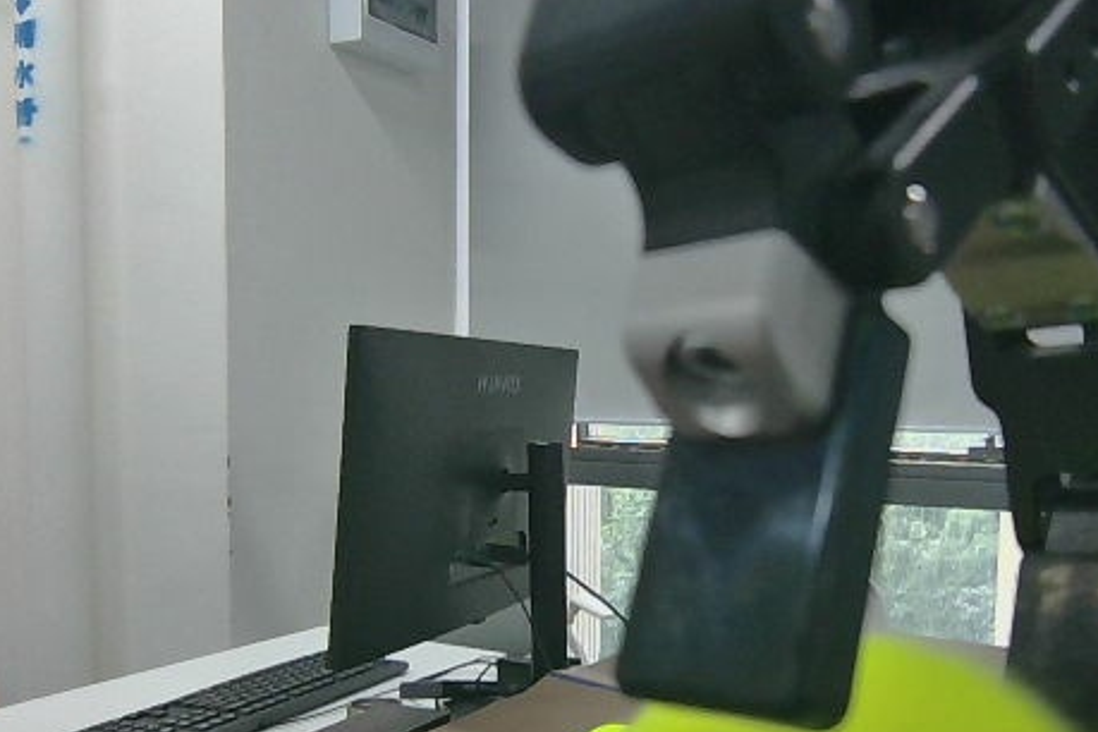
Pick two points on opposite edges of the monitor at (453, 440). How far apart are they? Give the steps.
Real size ~ 30.6 cm
Opposite edges: (447, 631), (457, 337)
Apparent size = sqrt((457 - 447)**2 + (631 - 337)**2) = 294 px
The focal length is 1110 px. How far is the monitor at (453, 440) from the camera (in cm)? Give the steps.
Depth = focal length * real size / apparent size = 1110 * 30.6 / 294 = 115.5 cm
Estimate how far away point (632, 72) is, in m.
0.099
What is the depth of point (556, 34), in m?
0.101
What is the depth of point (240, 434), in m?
2.229
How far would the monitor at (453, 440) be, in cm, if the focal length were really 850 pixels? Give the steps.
Depth = focal length * real size / apparent size = 850 * 30.6 / 294 = 88.5 cm
